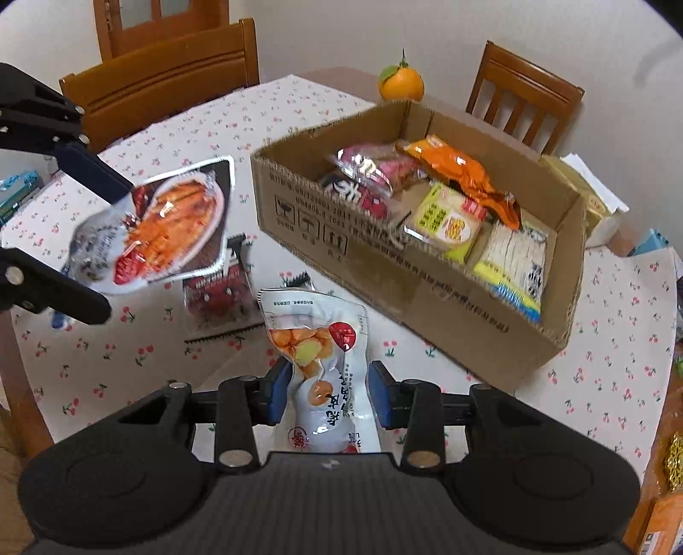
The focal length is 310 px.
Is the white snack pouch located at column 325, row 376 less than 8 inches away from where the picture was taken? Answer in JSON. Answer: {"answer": true}
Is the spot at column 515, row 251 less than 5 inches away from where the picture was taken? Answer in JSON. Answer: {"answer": false}
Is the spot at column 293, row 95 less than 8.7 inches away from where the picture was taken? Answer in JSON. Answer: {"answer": false}
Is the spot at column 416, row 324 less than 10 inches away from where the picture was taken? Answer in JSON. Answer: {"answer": true}
